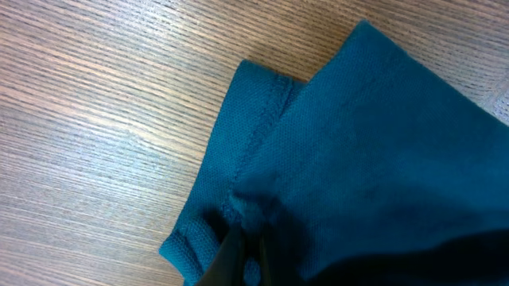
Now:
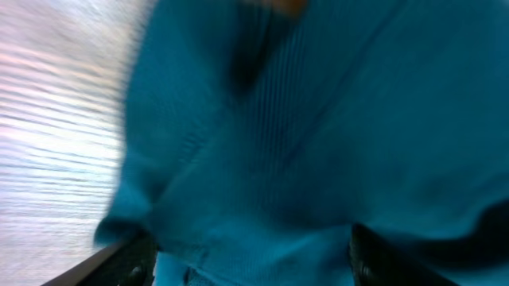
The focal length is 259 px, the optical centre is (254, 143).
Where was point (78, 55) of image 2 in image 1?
[180, 90]
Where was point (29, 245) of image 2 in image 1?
[121, 203]
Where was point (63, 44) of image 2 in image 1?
[174, 83]
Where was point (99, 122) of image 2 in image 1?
[182, 130]
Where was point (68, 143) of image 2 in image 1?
[162, 140]
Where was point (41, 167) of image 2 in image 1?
[143, 152]
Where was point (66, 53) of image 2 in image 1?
[174, 88]
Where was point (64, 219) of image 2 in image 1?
[146, 189]
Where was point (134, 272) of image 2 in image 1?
on the gripper
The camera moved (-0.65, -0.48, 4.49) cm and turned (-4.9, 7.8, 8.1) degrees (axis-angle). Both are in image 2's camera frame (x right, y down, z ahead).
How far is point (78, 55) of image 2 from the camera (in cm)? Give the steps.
Match in image 1: (180, 90)
Lens distortion: small
Without the rotation = (180, 90) rotated by (4.9, -7.8, -8.1) degrees = (129, 78)
Shift in x = 129 - 78 = 51 px
Pixels from centre = 129 - 254 = -125 px
Depth = (focal length * move right - pixels from centre * move ahead) / shift = (259 * (-0.65) - (-125) * 4.49) / 51 = (-168.35 - (-561.25)) / 51 = 392.9 / 51 = 7.7 cm
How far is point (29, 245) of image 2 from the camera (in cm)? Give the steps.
Match in image 1: (121, 203)
Lens distortion: small
Without the rotation = (121, 203) rotated by (4.9, -7.8, -8.1) degrees = (85, 206)
Shift in x = 85 - 29 = 56 px
Pixels from centre = 85 - 254 = -169 px
Depth = (focal length * move right - pixels from centre * move ahead) / shift = (259 * (-0.65) - (-169) * 4.49) / 56 = (-168.35 - (-758.81)) / 56 = 590.46 / 56 = 10.5 cm
